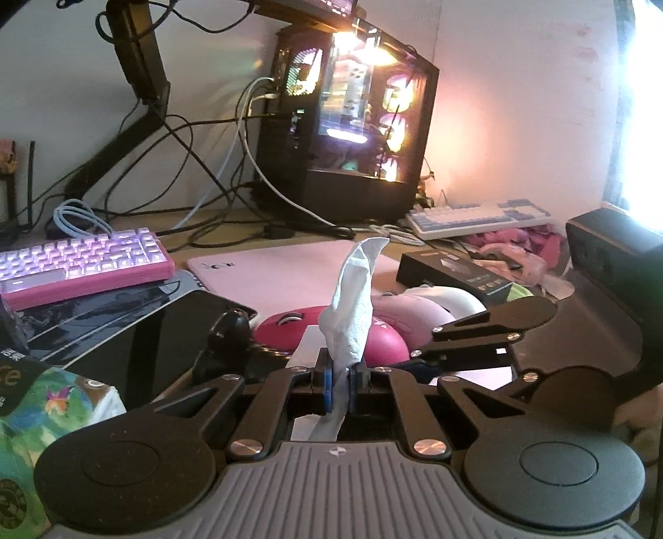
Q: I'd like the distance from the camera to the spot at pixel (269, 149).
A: About 23.0 inches
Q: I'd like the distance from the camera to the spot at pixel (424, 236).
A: About 25.0 inches
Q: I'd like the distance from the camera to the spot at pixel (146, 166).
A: About 18.6 inches
